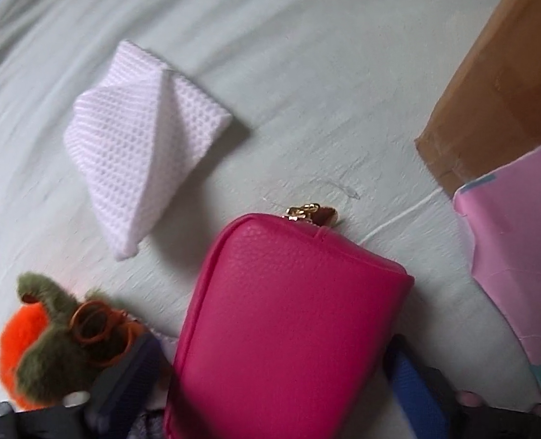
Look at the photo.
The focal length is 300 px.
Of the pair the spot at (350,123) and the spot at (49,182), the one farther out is the spot at (49,182).
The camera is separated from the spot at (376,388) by 10.9cm.
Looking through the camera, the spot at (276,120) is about 13.0cm away.
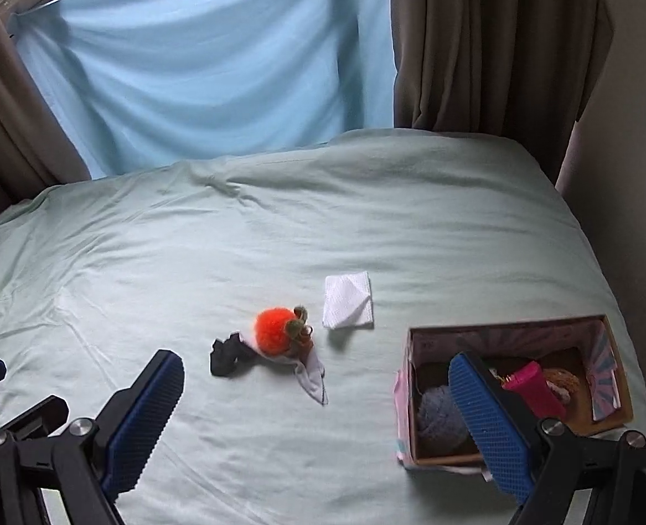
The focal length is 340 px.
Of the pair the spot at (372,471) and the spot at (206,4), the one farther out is the spot at (206,4).
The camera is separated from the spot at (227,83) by 90.7cm.
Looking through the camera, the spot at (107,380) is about 49.5cm away.
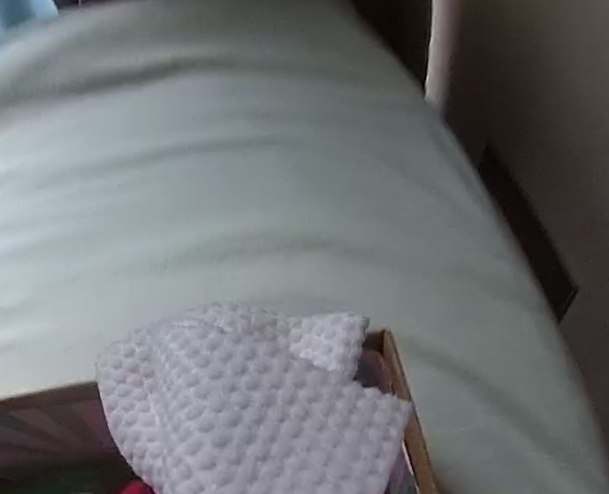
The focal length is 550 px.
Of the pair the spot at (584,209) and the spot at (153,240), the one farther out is the spot at (584,209).
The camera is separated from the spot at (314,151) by 45.0cm.
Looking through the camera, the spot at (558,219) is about 59.2cm away.
